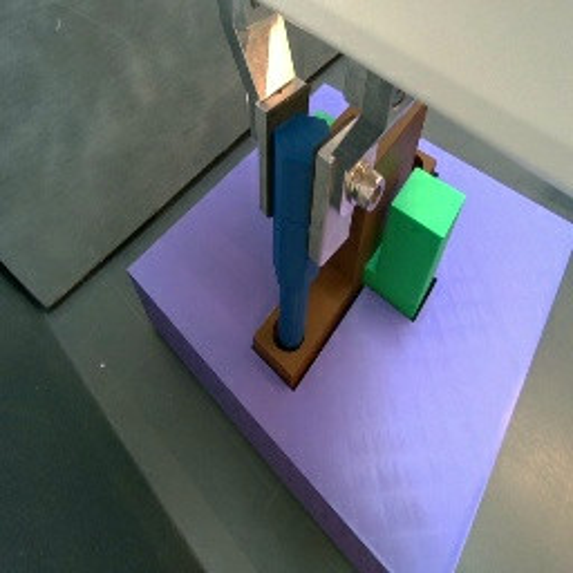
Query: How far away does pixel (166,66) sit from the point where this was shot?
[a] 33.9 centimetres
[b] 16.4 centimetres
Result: [a]
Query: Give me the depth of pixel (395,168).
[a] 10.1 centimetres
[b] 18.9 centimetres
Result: [b]
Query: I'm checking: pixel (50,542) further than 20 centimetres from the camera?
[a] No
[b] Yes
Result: [a]
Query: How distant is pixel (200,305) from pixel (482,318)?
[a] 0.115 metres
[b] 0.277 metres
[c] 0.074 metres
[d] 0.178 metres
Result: [d]
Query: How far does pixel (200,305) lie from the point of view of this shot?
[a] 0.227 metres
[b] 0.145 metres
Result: [a]
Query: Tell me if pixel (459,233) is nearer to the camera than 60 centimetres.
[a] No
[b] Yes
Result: [b]
